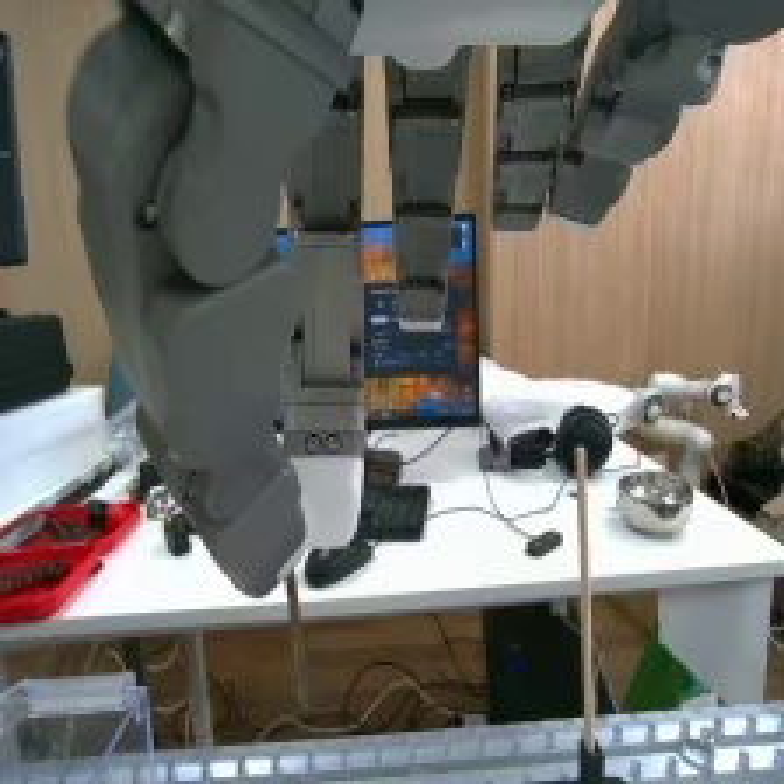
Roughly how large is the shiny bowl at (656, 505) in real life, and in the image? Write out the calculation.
Real size ≈ 9.3 cm
Edges: (656, 474), (656, 533)
Apparent size = 533 - 474 = 59 px
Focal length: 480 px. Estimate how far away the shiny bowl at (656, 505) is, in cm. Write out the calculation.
Depth = focal length · real size / apparent size = 480 · 9.3 / 59 = 75.7 cm
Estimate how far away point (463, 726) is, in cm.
139.6
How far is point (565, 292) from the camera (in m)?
2.447
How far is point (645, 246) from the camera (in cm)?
246.9
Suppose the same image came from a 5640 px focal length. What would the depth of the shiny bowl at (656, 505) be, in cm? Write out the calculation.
Depth = focal length · real size / apparent size = 5640 · 9.3 / 59 = 889.0 cm
